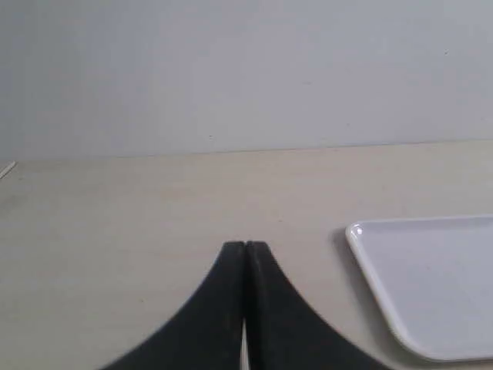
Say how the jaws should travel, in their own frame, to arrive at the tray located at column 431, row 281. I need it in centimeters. right 18.9, down 17.4, forward 22.5
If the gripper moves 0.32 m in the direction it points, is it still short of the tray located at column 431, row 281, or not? No
